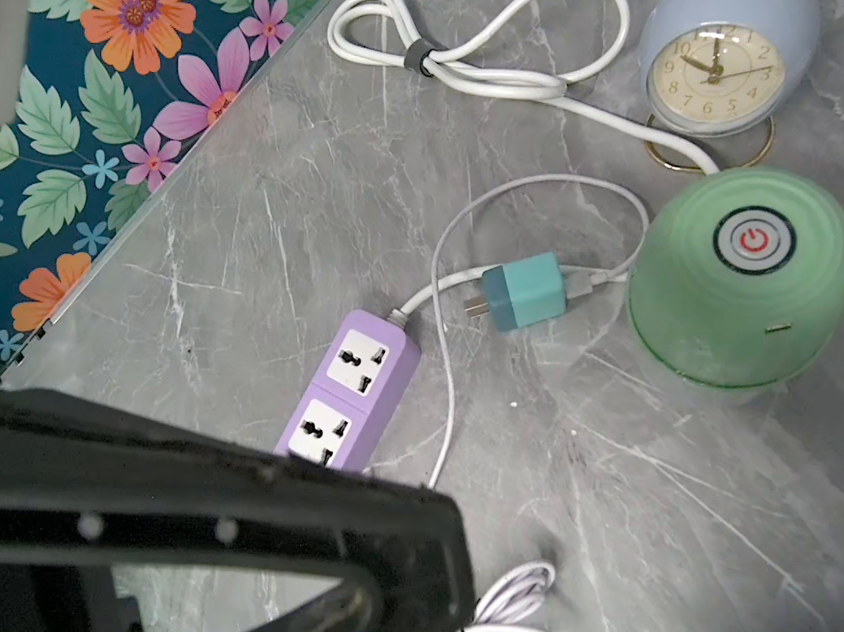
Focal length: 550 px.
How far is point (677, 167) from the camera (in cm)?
35.5
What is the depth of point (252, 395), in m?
0.410
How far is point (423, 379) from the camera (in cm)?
37.0
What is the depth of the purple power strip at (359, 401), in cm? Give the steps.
Actual size ≈ 5.7 cm
Edges: (313, 376), (391, 418)
Size in the image = √((391 − 313)² + (418 − 376)²) = 89 px
Distance from the camera = focal length × actual size / size in the image = 550 × 5.7 / 89 = 35.2 cm
